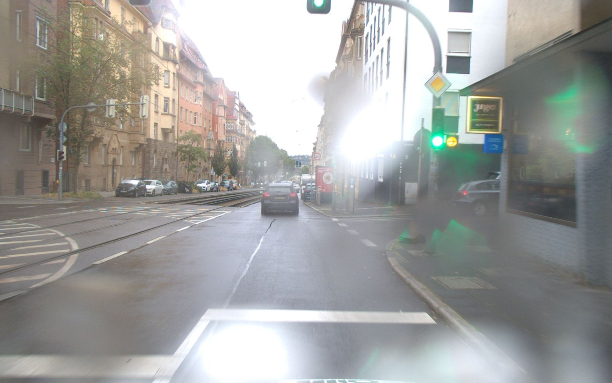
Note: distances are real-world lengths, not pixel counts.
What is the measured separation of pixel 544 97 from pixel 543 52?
3525 millimetres

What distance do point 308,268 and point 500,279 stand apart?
3.30 m

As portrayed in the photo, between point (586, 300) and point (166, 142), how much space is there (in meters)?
65.3

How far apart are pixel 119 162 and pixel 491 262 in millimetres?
46693

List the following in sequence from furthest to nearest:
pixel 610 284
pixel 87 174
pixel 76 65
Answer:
pixel 87 174 → pixel 76 65 → pixel 610 284

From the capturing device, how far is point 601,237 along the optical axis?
7614 millimetres

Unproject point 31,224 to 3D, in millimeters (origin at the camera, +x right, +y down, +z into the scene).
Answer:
(-8696, 1074, 16026)

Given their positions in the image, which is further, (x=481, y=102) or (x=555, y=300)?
(x=481, y=102)

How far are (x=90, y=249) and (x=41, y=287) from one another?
12.2 ft

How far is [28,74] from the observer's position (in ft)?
99.5

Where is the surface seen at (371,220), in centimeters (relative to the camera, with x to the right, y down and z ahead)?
(234, 118, 2006)

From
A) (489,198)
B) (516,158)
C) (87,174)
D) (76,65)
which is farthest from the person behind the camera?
(87,174)

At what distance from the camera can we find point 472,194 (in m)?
20.2

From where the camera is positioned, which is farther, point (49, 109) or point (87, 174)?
point (87, 174)

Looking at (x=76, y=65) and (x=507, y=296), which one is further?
(x=76, y=65)

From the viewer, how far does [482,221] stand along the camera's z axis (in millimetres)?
18323

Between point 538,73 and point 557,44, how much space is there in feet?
5.84

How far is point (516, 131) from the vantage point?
1139 centimetres

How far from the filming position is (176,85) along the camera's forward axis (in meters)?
68.1

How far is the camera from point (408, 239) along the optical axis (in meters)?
12.9

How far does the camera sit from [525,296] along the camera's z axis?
685cm

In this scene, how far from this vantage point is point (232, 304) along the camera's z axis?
263 inches

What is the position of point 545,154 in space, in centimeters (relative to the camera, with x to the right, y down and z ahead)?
(597, -82, 1311)
